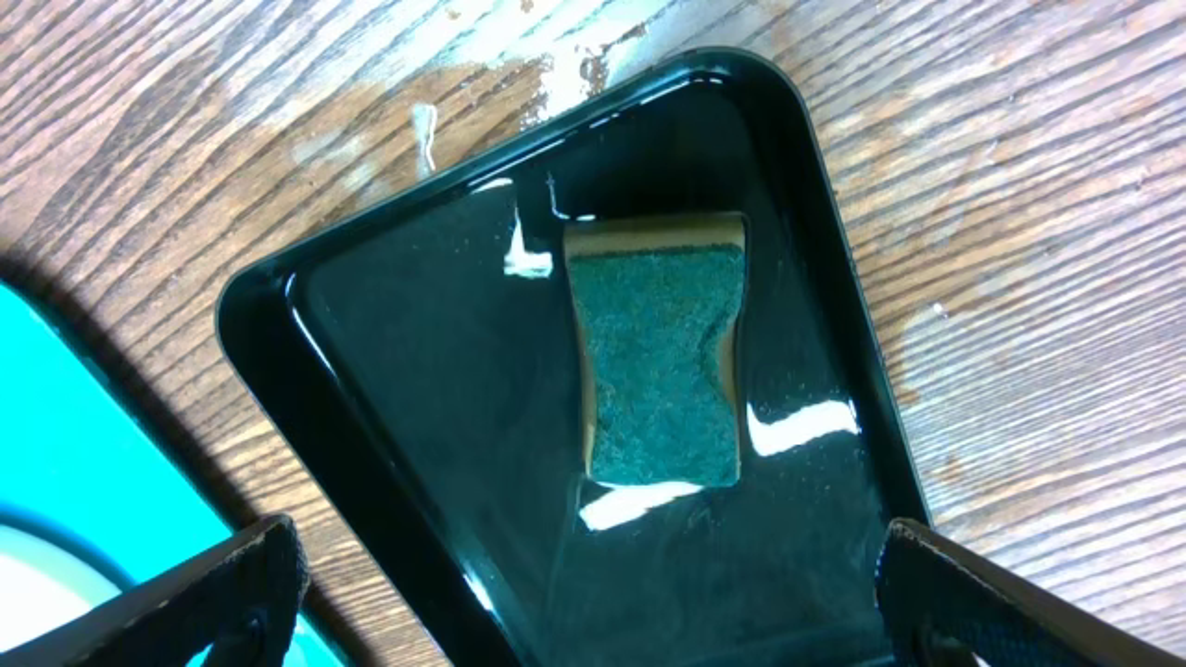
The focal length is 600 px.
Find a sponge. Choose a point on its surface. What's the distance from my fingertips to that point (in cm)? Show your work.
Where the fingertips would meet: at (586, 551), depth: about 9.5 cm
Sponge: at (653, 362), depth: about 19.3 cm
Forward = object depth - fingertip depth = 19.3 - 9.5 = 9.8 cm
Right of the fingertips: about 2.1 cm
Down from the fingertips: about -2.5 cm
Distance = sqrt(forward^2 + right^2 + down^2) = sqrt(9.8^2 + 2.1^2 + (-2.5)^2) = 10.3 cm
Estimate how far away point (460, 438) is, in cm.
24.0
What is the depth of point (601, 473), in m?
0.210
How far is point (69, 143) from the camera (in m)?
0.210
